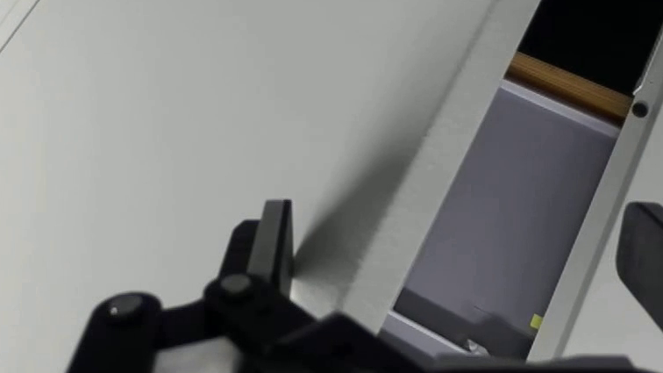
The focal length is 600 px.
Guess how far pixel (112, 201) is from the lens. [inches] 23.3 in
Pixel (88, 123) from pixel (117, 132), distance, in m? 0.034 m
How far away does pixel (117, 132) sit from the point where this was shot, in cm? 61.0 cm
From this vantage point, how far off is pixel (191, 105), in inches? 24.1 in
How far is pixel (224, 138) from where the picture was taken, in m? 0.602 m
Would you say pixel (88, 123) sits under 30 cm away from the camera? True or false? false
